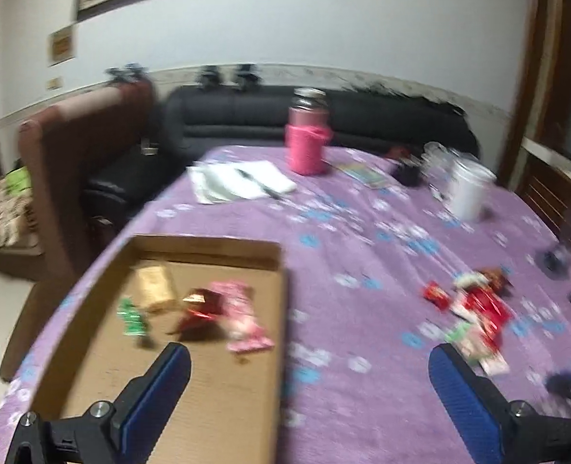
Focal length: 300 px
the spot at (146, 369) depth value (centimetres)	23.0
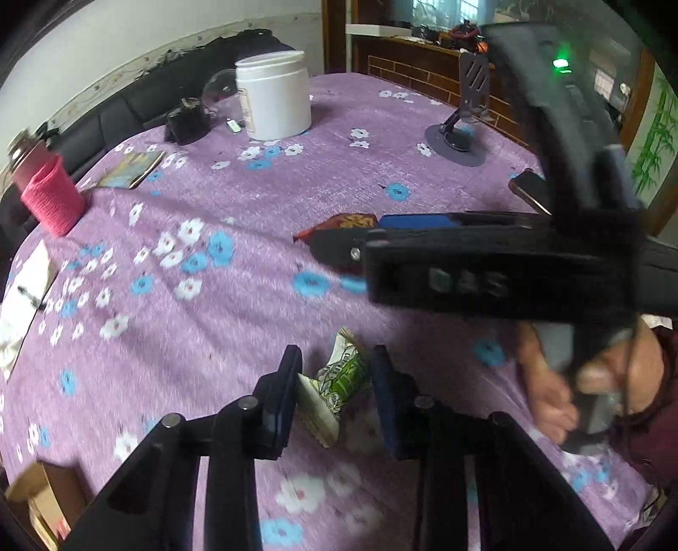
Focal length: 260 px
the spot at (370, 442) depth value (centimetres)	11.7
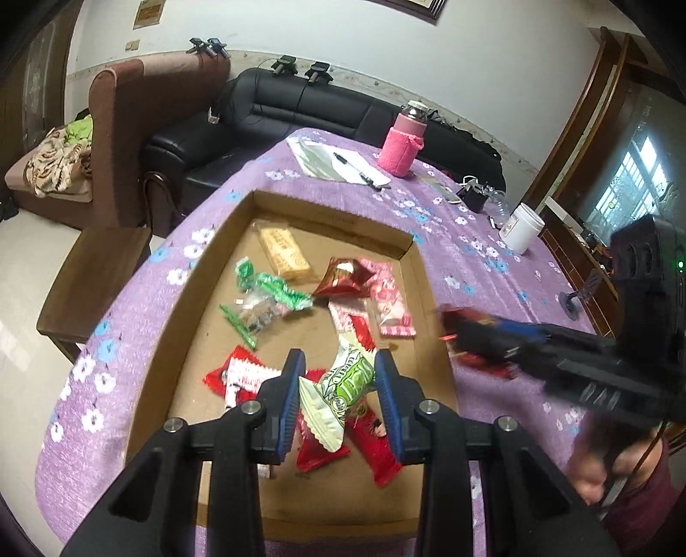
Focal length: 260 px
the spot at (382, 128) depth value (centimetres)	125.8
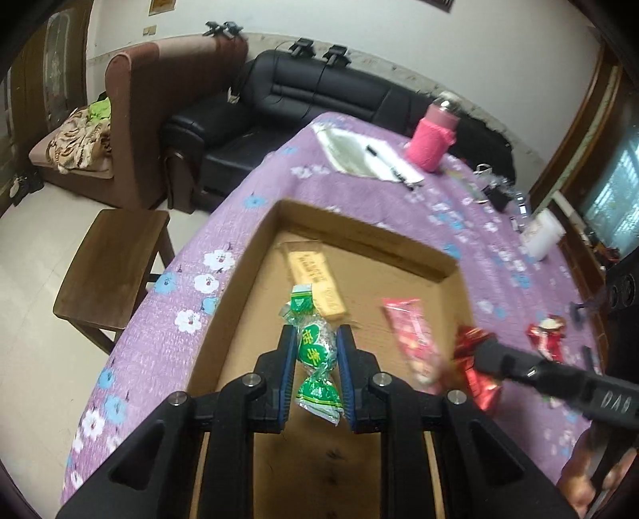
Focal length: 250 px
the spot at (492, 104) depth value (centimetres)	105.2
